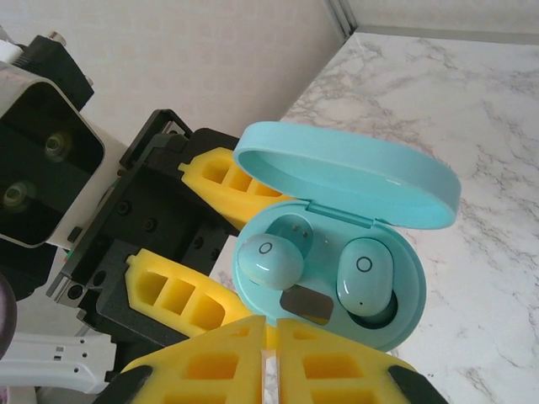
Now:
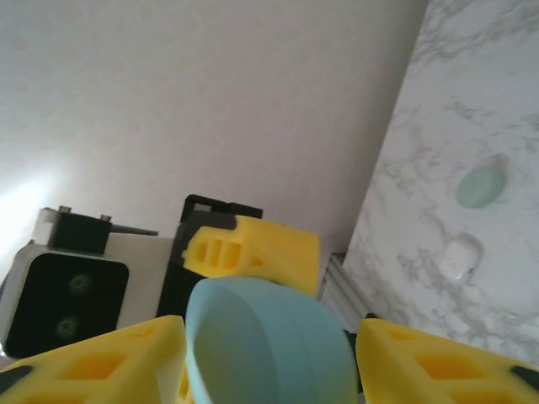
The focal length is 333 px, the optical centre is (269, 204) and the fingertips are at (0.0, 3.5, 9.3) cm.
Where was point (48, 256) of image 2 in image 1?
[47, 88]
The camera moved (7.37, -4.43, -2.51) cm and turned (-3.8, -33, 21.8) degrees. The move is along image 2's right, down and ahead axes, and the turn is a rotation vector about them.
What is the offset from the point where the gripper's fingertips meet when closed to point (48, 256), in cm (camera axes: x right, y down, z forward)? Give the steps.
Match in image 1: (47, 88)
Lens distortion: small
With the camera's turn undone = (47, 88) rotated by (3.8, 33, -21.8) degrees = (235, 131)
Disparity in x = 235 - 48 = 187 px
Pixels from centre = 235 - 269 = -34 px
Depth = (focal length * move right - pixels from centre * move ahead) / disparity = (333 * 7.37 - (-34) * (-2.51)) / 187 = (2454.21 - 85.34) / 187 = 2368.87 / 187 = 12.7 cm
Right of the camera = (x - centre x) * depth / focal length = (48 - 269) * 12.7 / 333 = -8.4 cm
Down from the camera = (y - centre y) * depth / focal length = (256 - 204) * 12.7 / 333 = 2.0 cm
From the fingertips = (right, down, depth) - fingertips = (-8.4, 2.0, 12.7) - (0.0, 3.5, 9.3) = (-8.4, -1.5, 3.4) cm
If I closed now, would that point be between the fingertips? no
